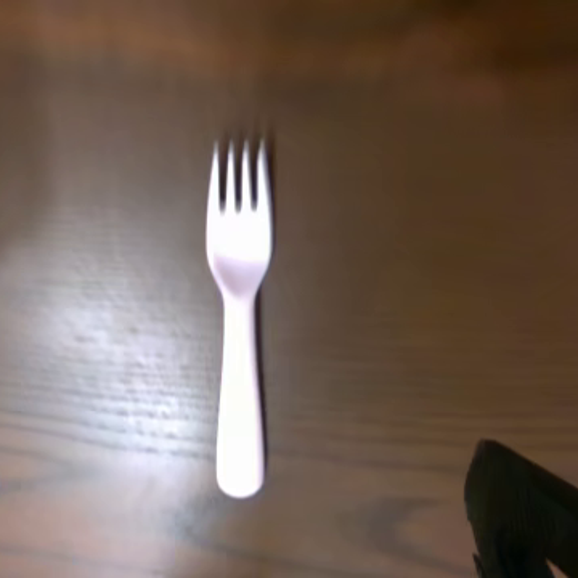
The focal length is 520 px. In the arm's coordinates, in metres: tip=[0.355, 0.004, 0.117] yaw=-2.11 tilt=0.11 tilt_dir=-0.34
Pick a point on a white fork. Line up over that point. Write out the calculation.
White fork: pixel (238, 225)
Where the gripper would land: (230, 279)
Offset right in the image ≈ 0.003 m
Offset up in the image ≈ 0.022 m
Image right, in the arm's axes = (cos(yaw), sin(yaw)) = (cos(-2.11), sin(-2.11)) = (-0.513, -0.858)
Image up, in the arm's axes = (-sin(yaw), cos(yaw)) = (0.858, -0.513)
Move = offset right * image right + offset up * image up = 0.003 * (-0.513, -0.858) + 0.022 * (0.858, -0.513) = (0.017, -0.014) m
Target = tip + move = (0.355, 0.004) + (0.017, -0.014) = (0.372, -0.010) m
Distance to move = sqrt(0.017^2 + (-0.014)^2) = 0.022 m
Lined up already (within 0.02 m)? 0.022 >= 0.02, so no
